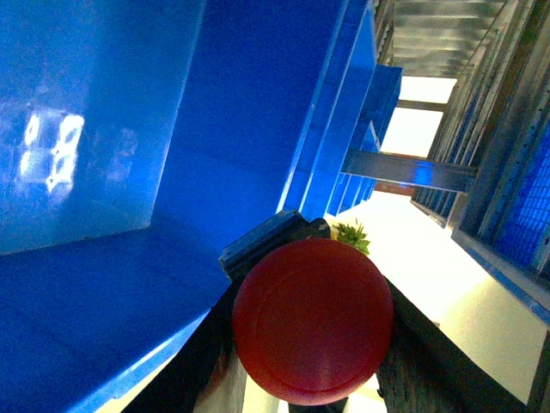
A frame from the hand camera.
Question: Order the surface at 350,268 and the surface at 92,36 by distance to the camera: which is closest?
Answer: the surface at 350,268

Question: does the red button at 312,319 sit further than 0.05 metres away from the lens
Answer: yep

Question: Is the camera closer to the surface at 180,226 than to the surface at 34,203?
Answer: nope

Question: How far away does the surface at 283,170 sit from the point where this was shot?
Answer: approx. 0.378 metres

Question: Tell me the distance from the viewpoint to the surface at 133,208.
Answer: approx. 0.384 metres

Question: At what distance from the camera does the surface at 396,306 appear?
Answer: approx. 0.080 metres

